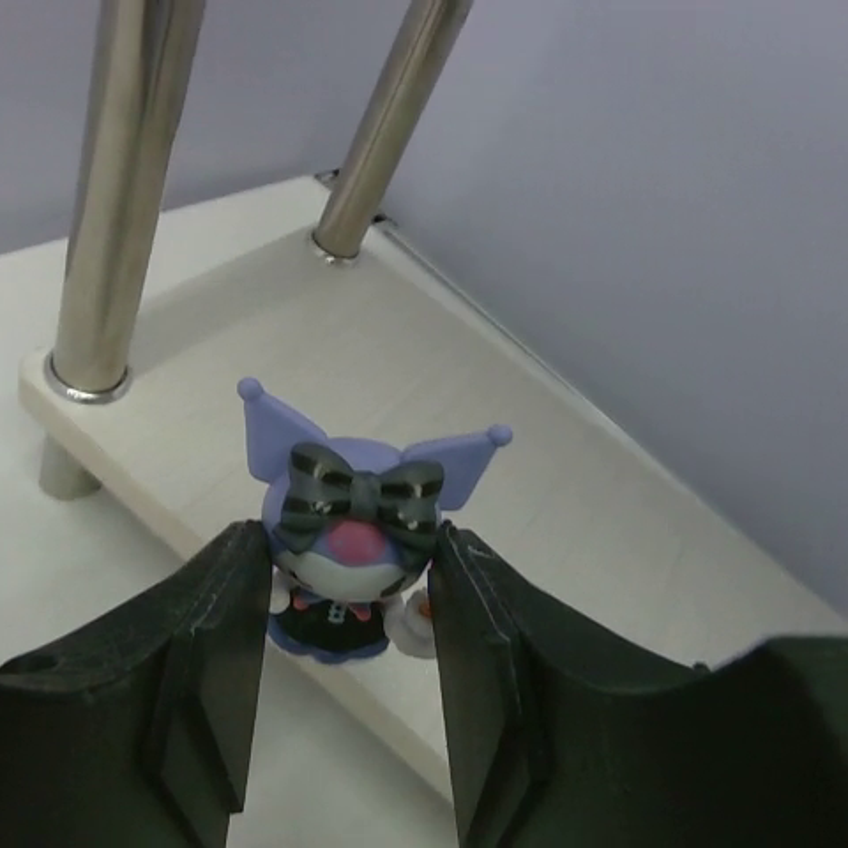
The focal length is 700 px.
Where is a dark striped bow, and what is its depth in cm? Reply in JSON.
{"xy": [398, 499], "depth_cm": 12.6}
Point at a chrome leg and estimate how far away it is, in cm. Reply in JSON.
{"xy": [398, 110], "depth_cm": 30.7}
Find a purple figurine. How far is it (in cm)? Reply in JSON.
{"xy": [354, 507], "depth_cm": 12.5}
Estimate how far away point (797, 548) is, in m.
0.49
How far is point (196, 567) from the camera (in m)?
0.11
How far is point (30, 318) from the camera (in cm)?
34.6
